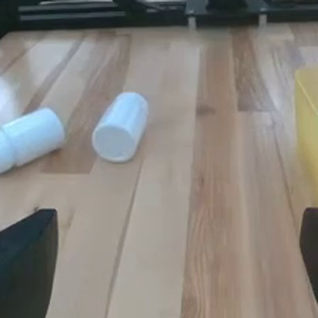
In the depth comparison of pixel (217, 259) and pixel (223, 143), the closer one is pixel (217, 259).
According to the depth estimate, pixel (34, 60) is 638 millimeters from the camera.
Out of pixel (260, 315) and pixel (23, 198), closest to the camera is pixel (260, 315).
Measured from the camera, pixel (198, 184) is 382 millimeters away.
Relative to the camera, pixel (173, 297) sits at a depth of 289 millimeters.
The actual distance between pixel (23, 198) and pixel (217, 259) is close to 166 millimeters.
